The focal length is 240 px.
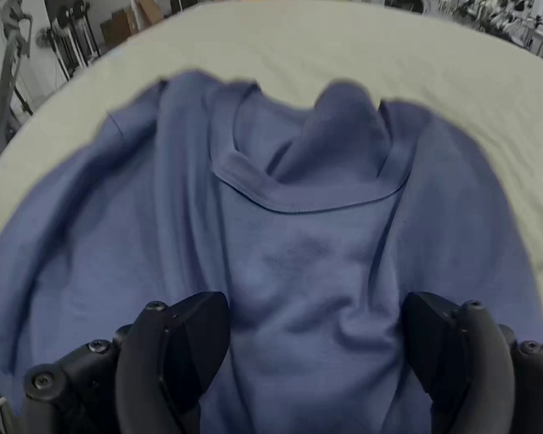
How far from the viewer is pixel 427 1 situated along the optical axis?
1.039 meters

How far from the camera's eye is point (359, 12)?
17.53 inches

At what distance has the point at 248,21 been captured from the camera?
399 millimetres

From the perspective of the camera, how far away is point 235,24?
1.299 feet

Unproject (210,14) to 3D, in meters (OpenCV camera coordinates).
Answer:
(-0.214, -0.584, 0.518)

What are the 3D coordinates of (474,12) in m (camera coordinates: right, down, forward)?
(6.070, -6.377, 3.430)

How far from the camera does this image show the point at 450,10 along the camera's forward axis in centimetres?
402.5

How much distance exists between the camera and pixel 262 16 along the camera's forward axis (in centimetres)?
42.9

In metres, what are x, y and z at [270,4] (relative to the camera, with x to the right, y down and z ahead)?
(-0.035, -0.637, 0.527)

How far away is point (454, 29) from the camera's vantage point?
0.423 metres

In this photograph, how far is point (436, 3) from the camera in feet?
3.366

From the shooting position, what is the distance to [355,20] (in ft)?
1.268
